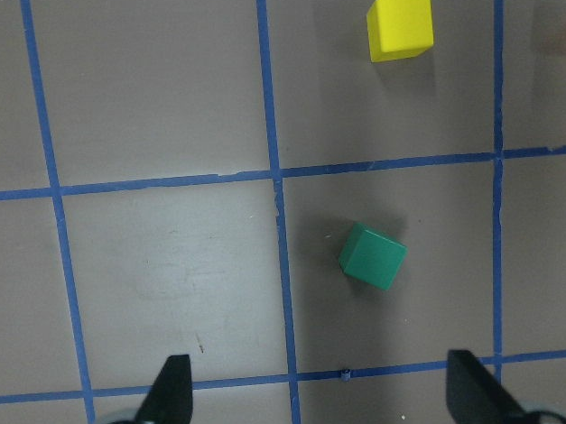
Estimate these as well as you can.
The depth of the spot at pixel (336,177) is forty-five centimetres.
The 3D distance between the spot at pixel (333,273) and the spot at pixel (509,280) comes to twenty centimetres.
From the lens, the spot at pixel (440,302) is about forty-eight centimetres away.
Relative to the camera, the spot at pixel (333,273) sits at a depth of forty-seven centimetres.
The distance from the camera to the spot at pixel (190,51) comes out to forty-three centimetres.
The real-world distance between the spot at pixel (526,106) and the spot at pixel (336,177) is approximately twenty-two centimetres.
